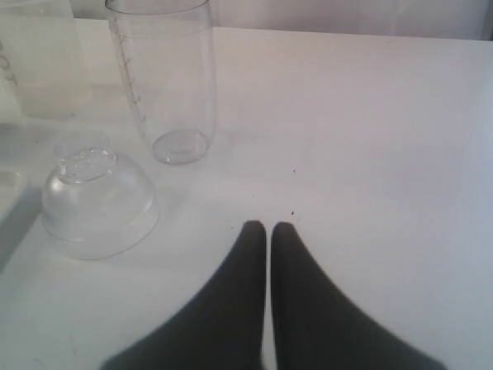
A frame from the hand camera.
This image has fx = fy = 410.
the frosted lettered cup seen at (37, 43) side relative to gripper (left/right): left
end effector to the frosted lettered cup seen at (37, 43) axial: 0.354 meters
